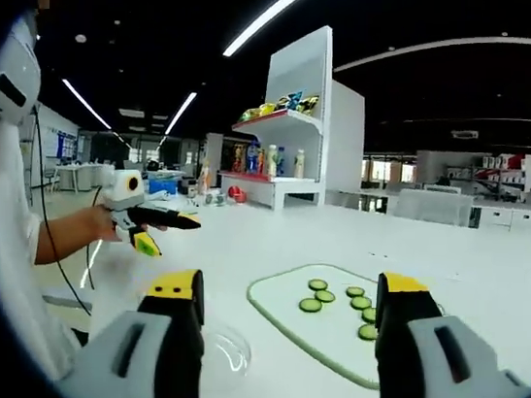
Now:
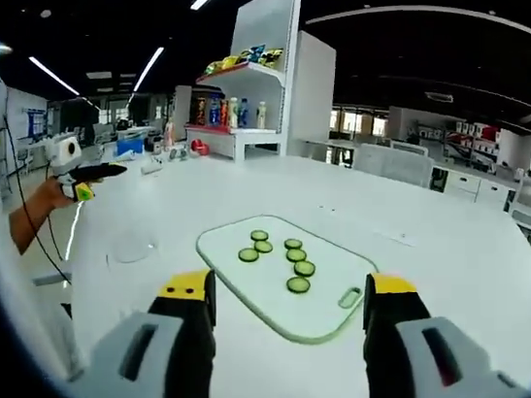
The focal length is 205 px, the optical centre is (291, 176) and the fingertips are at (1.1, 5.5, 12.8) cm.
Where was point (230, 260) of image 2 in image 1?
[290, 310]
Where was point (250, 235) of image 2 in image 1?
[308, 284]
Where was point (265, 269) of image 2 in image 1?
[331, 319]
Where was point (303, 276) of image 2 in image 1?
[372, 322]
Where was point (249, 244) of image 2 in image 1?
[310, 293]
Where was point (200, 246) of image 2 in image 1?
[252, 295]
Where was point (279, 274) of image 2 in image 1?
[347, 323]
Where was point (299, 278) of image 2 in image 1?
[369, 325]
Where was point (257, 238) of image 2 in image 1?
[317, 287]
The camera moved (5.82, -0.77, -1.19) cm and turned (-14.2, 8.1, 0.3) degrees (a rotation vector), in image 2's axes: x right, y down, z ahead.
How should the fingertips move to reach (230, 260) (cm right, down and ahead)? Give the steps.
Same point in image 1: (290, 310)
Lens distortion: too large to triangulate
Estimated depth ≈ 29.0 cm
Right of the camera ≈ -9.5 cm
Down from the camera ≈ 13.2 cm
Offset = (right, down, depth) - fingertips = (-9.5, 13.2, 29.0) - (1.1, 5.5, 12.8) = (-10.6, 7.7, 16.2) cm
Is that point where the fingertips would close? no
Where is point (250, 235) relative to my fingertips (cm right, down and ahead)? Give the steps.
Same point in image 1: (308, 284)
Lens distortion: too large to triangulate
Estimated depth ≈ 36.2 cm
Right of the camera ≈ -7.5 cm
Down from the camera ≈ 11.0 cm
Offset = (right, down, depth) - fingertips = (-7.5, 11.0, 36.2) - (1.1, 5.5, 12.8) = (-8.6, 5.5, 23.4) cm
Is that point where the fingertips would close? no
